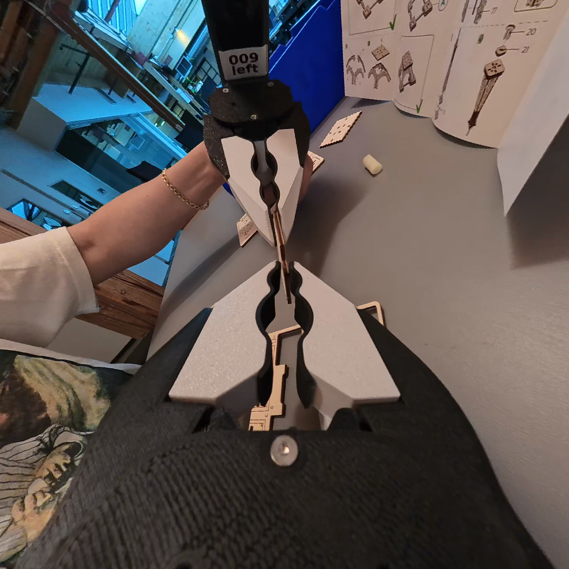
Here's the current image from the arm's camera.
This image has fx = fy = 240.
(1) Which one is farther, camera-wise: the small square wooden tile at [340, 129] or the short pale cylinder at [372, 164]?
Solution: small square wooden tile
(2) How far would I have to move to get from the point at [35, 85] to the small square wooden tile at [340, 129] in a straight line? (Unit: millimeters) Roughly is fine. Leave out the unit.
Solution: 5896
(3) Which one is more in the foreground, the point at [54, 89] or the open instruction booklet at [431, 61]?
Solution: open instruction booklet at [431, 61]
